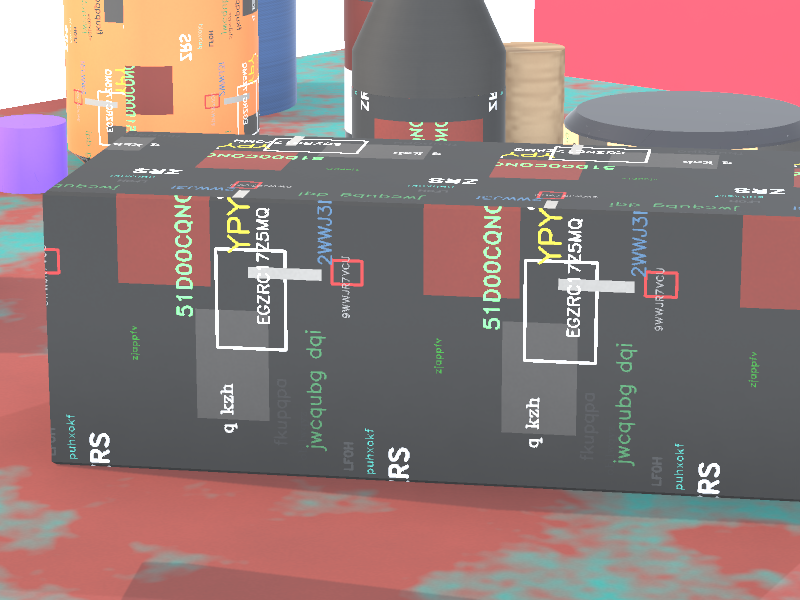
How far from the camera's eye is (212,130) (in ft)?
3.032

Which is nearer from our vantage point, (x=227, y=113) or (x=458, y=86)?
(x=458, y=86)

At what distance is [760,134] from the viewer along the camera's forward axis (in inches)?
32.65

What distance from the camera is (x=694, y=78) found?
4.202 feet

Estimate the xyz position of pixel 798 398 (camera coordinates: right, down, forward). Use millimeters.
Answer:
(89, 22, 575)

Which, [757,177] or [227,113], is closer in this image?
[757,177]

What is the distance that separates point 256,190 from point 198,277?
2.4cm

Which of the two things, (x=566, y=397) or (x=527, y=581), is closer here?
(x=527, y=581)

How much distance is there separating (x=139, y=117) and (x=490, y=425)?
14.22 inches

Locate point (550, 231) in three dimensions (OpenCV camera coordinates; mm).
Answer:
(34, -15, 574)

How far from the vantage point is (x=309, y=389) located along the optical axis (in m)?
0.592

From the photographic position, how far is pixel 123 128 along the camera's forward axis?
91.9 cm

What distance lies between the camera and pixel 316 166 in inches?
24.33

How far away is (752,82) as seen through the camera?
125.9 centimetres

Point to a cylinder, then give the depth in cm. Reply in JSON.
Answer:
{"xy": [32, 153], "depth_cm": 89.6}

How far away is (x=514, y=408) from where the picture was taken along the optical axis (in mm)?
585

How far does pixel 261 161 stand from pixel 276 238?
0.045 meters
